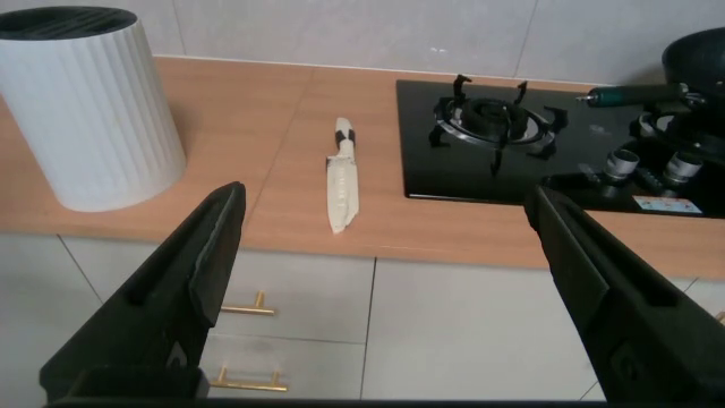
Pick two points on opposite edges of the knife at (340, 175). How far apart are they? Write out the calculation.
Physical size ≈ 4.2 cm
Edge pixels: (326, 176), (356, 175)
Size in the image = √((356 − 326)² + (176 − 175)²) = 30 px
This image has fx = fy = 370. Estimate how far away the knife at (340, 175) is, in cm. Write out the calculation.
Depth = focal length × physical size ÷ size in the image = 370 × 4.2 ÷ 30 = 51.8 cm
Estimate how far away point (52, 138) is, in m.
0.378
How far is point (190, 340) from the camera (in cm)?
9.3
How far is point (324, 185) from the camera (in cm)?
51.4
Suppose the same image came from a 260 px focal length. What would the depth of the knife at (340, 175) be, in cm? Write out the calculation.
Depth = focal length × physical size ÷ size in the image = 260 × 4.2 ÷ 30 = 36.4 cm
